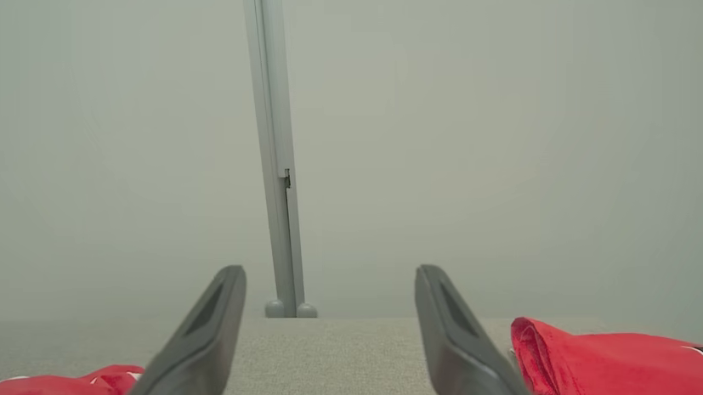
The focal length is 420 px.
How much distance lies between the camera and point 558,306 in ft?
2.55

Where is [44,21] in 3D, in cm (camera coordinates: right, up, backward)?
(-54.4, 31.4, -72.5)

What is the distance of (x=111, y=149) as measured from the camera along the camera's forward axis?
76.9 cm

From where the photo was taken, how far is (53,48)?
73.4cm

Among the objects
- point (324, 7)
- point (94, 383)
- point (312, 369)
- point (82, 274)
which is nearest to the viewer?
point (94, 383)

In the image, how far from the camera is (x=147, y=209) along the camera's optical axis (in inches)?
31.16

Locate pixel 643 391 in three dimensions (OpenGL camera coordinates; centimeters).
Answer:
(20.9, -13.8, -29.5)

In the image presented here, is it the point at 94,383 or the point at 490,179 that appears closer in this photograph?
the point at 94,383

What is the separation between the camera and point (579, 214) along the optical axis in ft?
2.42

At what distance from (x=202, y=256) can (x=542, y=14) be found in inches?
28.24

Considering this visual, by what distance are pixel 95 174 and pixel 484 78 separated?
2.375 feet

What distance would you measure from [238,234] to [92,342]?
0.38 meters

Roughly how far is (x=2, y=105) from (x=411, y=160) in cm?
77.1

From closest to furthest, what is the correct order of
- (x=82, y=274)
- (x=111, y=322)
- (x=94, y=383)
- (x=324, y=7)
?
(x=94, y=383)
(x=111, y=322)
(x=324, y=7)
(x=82, y=274)

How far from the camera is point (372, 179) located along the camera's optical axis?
746mm

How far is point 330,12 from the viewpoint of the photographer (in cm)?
69.6

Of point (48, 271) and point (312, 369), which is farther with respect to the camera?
point (48, 271)

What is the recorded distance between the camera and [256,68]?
2.393ft

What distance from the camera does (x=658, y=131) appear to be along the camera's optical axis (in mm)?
704

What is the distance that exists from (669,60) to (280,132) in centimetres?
62.1

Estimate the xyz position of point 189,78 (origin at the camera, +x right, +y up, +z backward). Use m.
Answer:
(-0.285, 0.209, -0.738)

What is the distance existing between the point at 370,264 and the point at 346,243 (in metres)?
0.06

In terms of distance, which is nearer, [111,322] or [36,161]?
[111,322]
